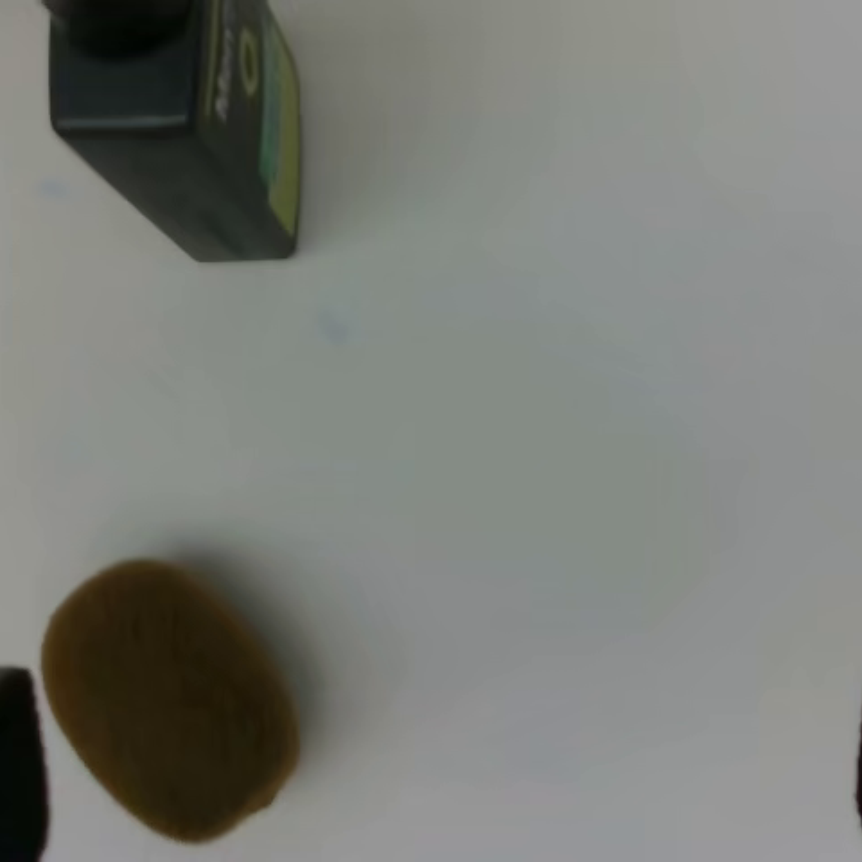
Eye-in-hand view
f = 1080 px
Prompt: To place a caption next to the kiwi near (173, 703) outside the gap between the kiwi near (173, 703) and the gripper, should it sit to the right or left of the kiwi near (173, 703)?
Response: Left

Prompt: Does the right half of the photo contain less or more of the grey bottle near (184, 126) than the left half?
Response: Less

Prompt: Relative to the grey bottle near (184, 126), is the camera's pointing error a rightward one?
Response: Yes

Prompt: Seen from the camera, would moving leftward make the gripper's sideways miss of the kiwi near (173, 703) worse?
Response: No

